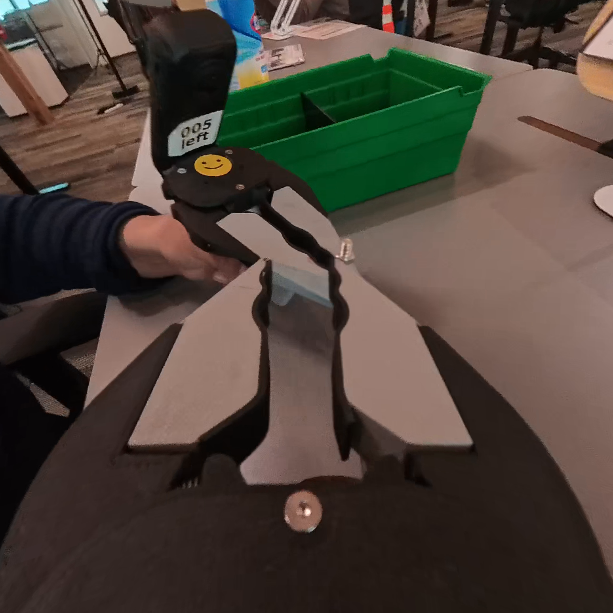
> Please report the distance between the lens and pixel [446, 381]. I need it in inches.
3.1
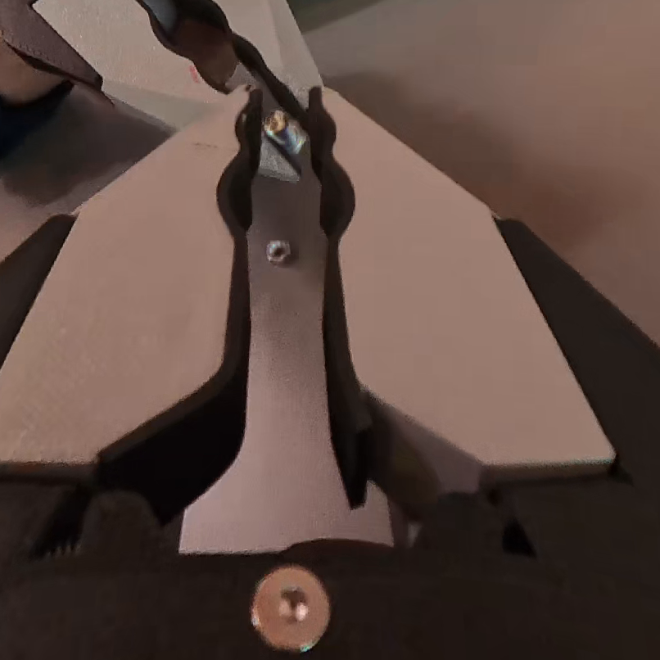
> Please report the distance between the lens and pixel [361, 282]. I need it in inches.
3.4
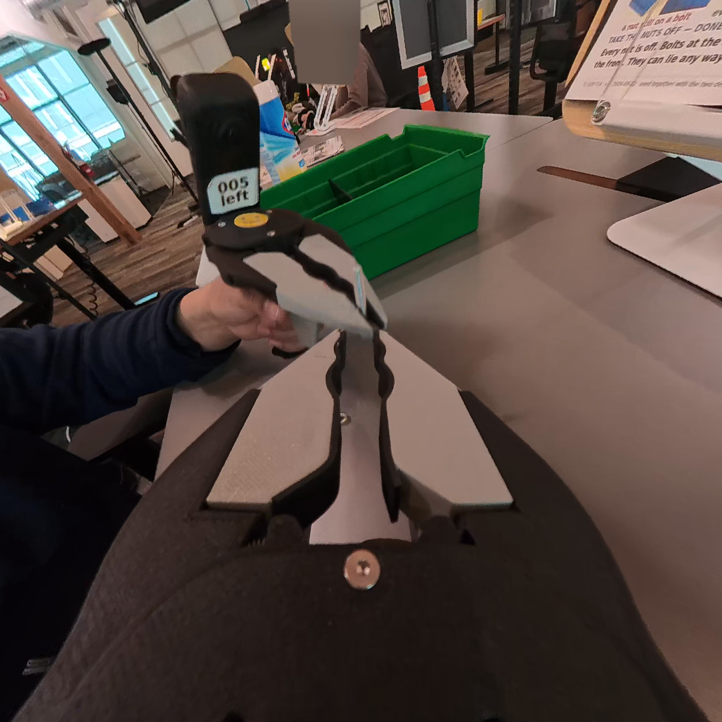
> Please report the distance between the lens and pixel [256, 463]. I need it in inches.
2.8
